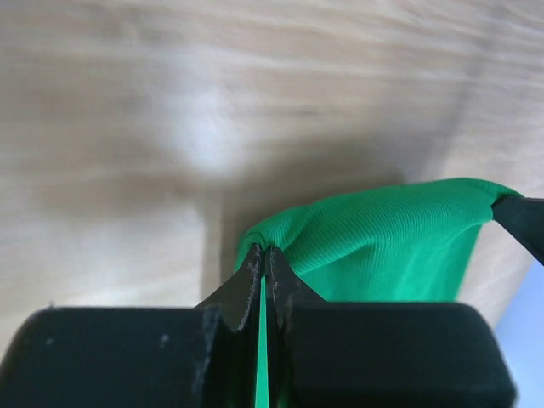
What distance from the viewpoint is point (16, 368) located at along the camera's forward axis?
3.0 centimetres

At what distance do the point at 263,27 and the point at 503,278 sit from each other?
55.3cm

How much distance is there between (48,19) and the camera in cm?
9.9

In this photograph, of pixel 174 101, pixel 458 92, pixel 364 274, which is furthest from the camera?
pixel 458 92

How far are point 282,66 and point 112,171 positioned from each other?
8.4 cm

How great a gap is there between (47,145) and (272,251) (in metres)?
0.087

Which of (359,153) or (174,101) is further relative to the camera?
(359,153)

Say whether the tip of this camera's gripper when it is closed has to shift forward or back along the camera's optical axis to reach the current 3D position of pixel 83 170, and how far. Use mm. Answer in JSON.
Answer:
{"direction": "back", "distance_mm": 26}

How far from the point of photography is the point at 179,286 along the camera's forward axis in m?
0.174

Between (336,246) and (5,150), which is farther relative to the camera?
(336,246)

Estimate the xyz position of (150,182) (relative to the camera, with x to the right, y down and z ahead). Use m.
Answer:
(-0.051, -0.010, 0.140)

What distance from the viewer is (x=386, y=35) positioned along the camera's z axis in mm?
171

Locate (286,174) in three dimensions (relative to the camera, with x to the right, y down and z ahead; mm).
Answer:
(7, -17, 178)

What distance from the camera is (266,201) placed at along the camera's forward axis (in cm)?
17.9

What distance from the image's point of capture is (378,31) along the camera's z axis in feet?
0.547

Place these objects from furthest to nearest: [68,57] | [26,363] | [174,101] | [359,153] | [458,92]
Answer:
[458,92] > [359,153] > [174,101] > [68,57] > [26,363]

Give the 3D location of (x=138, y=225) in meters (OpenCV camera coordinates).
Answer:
(-0.059, 0.009, 0.146)

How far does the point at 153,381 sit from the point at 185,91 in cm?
12.0

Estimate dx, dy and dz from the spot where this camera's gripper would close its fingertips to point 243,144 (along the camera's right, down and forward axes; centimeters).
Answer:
(-1.0, -4.7, 0.6)

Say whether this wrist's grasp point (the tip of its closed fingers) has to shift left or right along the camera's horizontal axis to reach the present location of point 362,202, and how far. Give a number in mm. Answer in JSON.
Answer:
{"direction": "right", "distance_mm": 46}

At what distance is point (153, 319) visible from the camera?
0.108 ft

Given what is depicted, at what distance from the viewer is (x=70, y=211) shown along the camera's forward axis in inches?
5.04

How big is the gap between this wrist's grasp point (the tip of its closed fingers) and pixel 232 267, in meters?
0.047

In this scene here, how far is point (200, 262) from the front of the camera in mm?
174

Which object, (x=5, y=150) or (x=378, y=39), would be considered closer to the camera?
(x=5, y=150)

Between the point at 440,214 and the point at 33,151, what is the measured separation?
17.9 cm

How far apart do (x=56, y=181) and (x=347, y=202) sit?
12.2 cm
